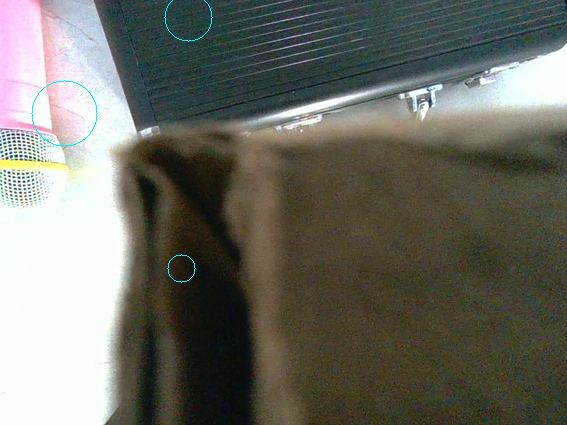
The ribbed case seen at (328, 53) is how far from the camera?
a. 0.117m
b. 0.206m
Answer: b
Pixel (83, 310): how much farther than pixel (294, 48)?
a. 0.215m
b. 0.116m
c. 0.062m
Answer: c
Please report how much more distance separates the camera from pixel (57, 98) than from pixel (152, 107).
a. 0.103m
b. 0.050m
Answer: b
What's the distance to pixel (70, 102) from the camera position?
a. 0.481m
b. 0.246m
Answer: b
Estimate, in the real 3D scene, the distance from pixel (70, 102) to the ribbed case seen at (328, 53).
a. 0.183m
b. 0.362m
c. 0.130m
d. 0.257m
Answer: a
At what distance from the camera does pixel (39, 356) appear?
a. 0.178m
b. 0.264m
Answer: b
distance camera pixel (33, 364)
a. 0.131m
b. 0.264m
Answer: b
